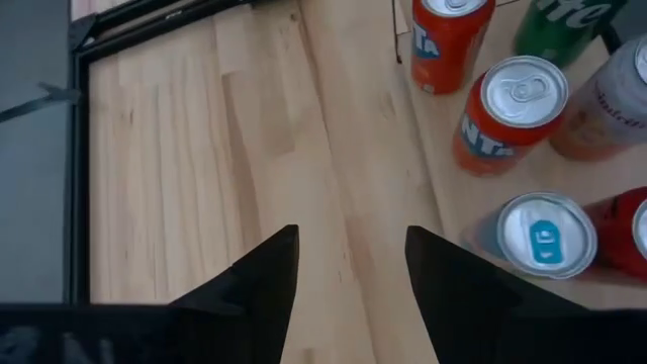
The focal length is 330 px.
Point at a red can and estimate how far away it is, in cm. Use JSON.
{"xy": [617, 213], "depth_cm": 20.7}
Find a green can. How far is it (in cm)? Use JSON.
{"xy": [562, 24], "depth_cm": 27.2}
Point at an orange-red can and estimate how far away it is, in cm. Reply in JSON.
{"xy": [450, 20], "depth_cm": 25.0}
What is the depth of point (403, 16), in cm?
44.3
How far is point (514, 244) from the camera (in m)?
0.195
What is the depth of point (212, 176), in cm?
46.2
